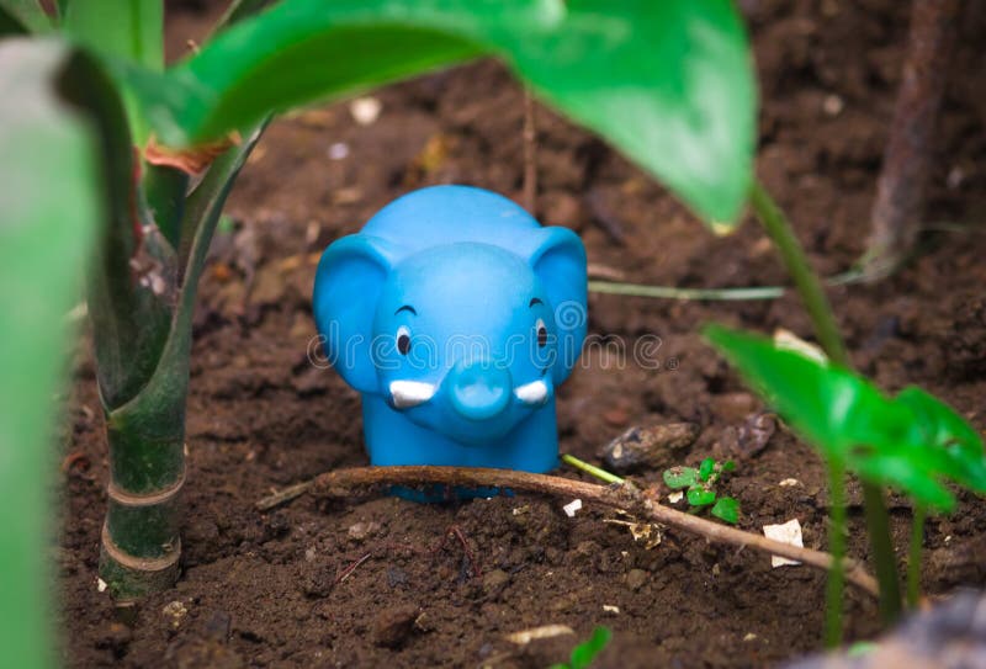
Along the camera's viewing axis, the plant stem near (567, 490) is 32.1cm out.
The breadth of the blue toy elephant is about 5.1cm.
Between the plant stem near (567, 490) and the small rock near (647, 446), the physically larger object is the plant stem.
